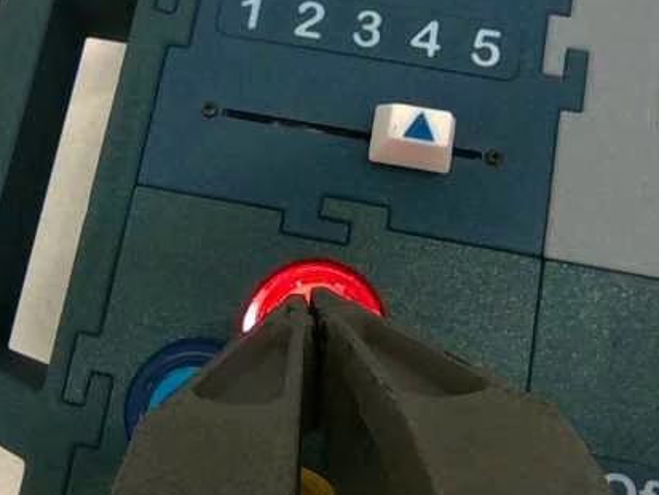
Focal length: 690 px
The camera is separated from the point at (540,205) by 7 in.
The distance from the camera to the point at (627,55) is 7 in.
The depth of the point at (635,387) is 7 in.
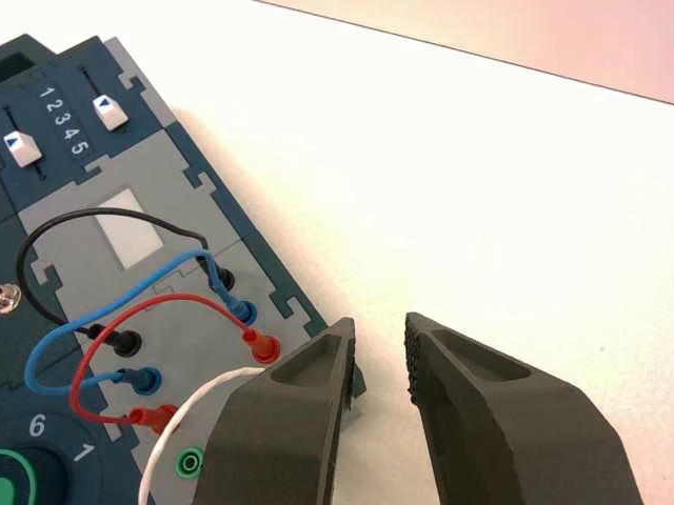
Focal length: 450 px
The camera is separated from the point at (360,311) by 11 in.
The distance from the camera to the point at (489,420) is 3 in.
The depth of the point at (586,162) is 12 in.
